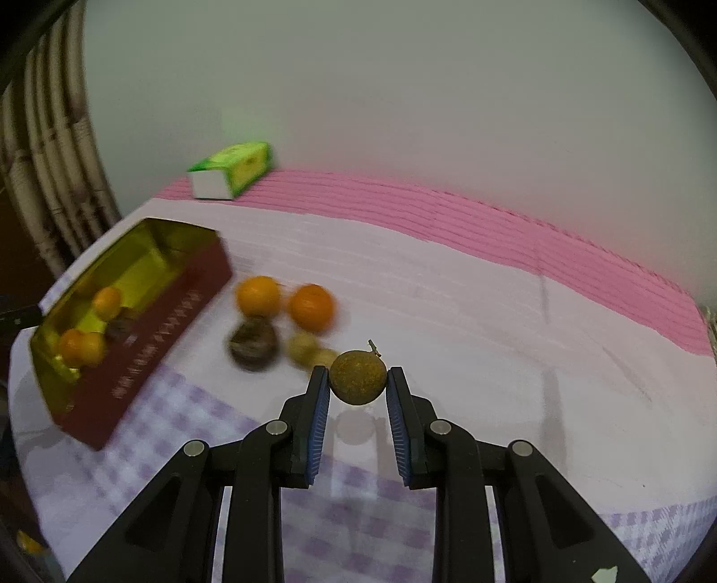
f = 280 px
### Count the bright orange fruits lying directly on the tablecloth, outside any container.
Two orange fruits.

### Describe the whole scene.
A black two-finger gripper holds a small round brownish-yellow fruit with a short stem above a table. The table has a white and purple checked cloth with a pink strip along the back, and more fruit lies on it and in a dark red box with a gold-colored inside. A green and yellow box stands near the plain wall, and a striped curtain hangs at the left.

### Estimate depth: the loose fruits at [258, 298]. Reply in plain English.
8.3 in, roughly.

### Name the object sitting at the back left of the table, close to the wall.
It is a small green and yellow box with a white end.

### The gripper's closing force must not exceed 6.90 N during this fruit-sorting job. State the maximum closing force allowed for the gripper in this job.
The maximum closing force allowed is 6.90 N.

